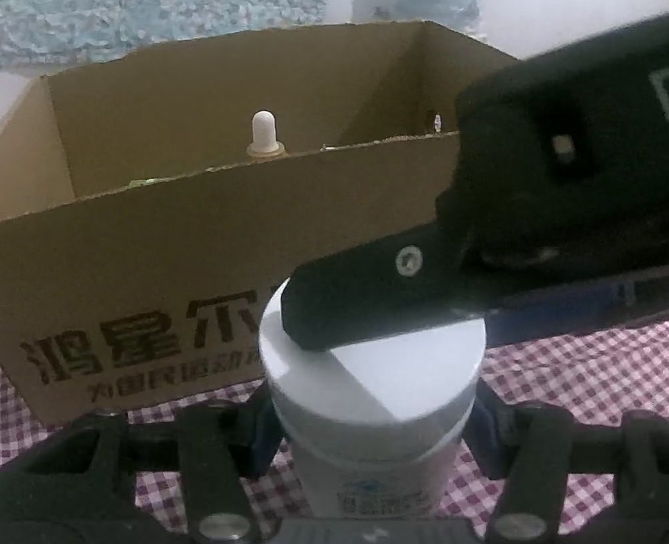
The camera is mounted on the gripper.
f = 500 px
Relative to the camera, pixel (244, 64) sits at a depth of 35.7 cm.
The distance between the lens and pixel (50, 406) is 20.4 cm.
Of the pair pixel (371, 104) and pixel (341, 12), the one farther out is pixel (341, 12).
Pixel (407, 418) sits 9.1 cm from the camera.
Measured from the camera, pixel (362, 231) is 20.8 cm away.
The camera depth at pixel (446, 37) is 36.9 cm.
